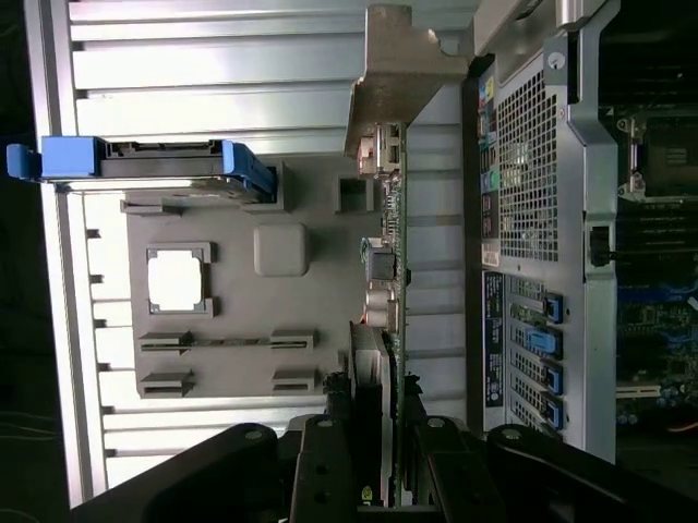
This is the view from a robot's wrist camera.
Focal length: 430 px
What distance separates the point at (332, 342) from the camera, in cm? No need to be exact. 38
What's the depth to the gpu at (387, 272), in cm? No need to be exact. 14
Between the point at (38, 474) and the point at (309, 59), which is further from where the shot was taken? point at (38, 474)
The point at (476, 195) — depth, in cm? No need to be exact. 36
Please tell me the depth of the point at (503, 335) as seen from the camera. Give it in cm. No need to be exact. 37
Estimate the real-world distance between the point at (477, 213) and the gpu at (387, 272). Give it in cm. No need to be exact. 24
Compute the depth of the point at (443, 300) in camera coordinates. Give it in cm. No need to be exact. 38
